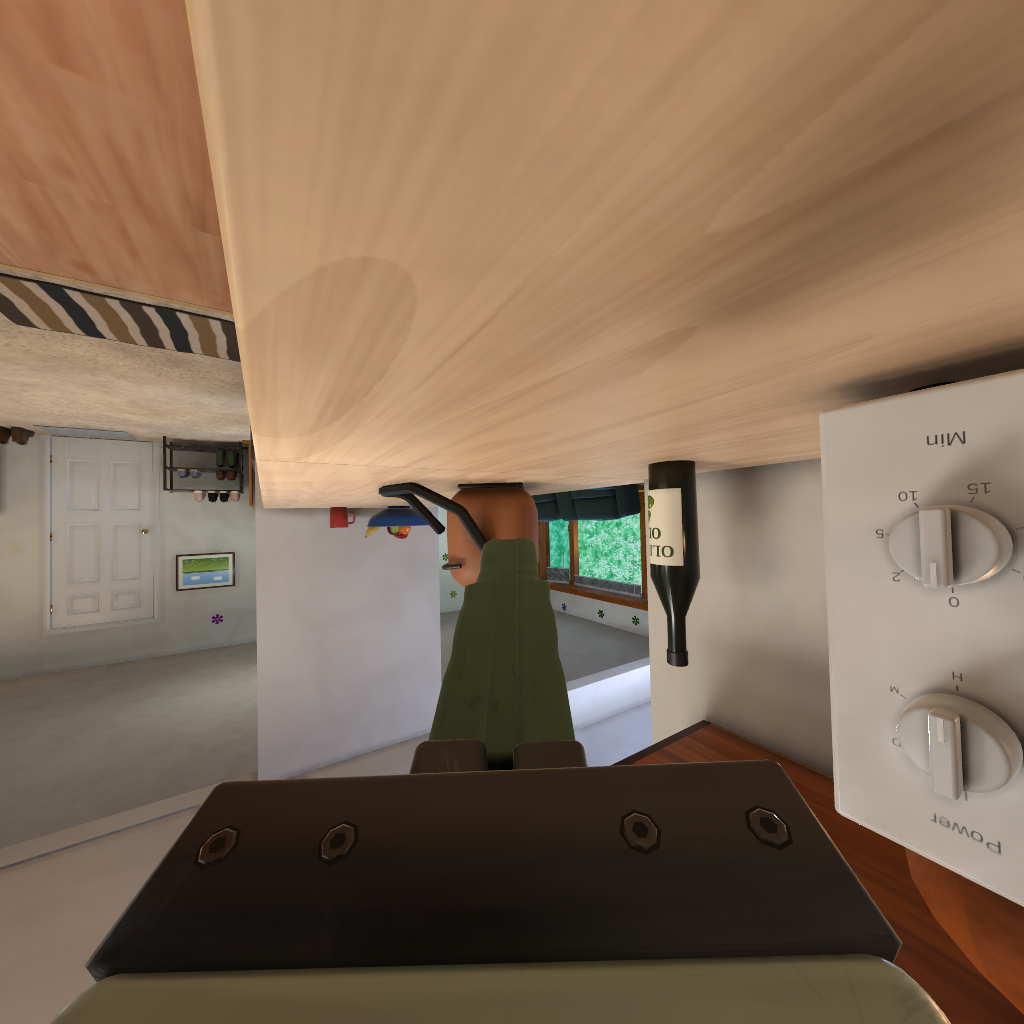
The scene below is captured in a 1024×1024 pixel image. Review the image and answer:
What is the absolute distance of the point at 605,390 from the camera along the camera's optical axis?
9.67 inches

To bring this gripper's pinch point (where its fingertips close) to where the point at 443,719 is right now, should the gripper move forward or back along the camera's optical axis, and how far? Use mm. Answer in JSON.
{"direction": "back", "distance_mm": 90}

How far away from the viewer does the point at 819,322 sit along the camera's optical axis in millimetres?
164

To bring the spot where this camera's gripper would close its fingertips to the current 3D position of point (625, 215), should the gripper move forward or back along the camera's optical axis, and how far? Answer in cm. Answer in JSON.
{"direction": "back", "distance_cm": 6.4}

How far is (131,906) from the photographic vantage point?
0.143ft

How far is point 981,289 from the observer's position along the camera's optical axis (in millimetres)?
143

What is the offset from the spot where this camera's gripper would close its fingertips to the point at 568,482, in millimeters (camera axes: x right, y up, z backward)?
(125, 84, -699)

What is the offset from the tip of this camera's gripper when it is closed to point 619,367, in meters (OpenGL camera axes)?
(0.058, 0.096, -0.041)

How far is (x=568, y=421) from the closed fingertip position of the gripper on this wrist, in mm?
187

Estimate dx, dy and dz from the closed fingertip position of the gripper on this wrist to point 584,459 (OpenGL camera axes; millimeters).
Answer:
(99, 90, -365)

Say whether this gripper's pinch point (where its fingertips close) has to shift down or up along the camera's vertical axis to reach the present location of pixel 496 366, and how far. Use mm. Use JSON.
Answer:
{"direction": "up", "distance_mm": 94}

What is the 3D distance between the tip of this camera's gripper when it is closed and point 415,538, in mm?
2043

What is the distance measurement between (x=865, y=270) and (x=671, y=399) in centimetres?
13.9

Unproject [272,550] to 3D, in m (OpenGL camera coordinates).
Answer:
(-1.087, -0.175, -1.785)

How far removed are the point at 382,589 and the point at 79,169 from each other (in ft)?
5.67

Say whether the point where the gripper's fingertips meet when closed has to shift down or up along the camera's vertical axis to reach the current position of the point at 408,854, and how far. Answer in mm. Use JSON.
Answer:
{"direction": "down", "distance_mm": 22}

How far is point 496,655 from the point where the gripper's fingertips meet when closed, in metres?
0.07

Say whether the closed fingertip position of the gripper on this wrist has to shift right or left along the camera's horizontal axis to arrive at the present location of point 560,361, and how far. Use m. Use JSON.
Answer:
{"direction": "right", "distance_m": 0.025}

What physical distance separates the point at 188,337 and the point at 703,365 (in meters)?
2.68

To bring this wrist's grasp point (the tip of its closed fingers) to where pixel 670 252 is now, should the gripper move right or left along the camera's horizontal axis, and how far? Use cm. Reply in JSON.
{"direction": "right", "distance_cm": 4.9}
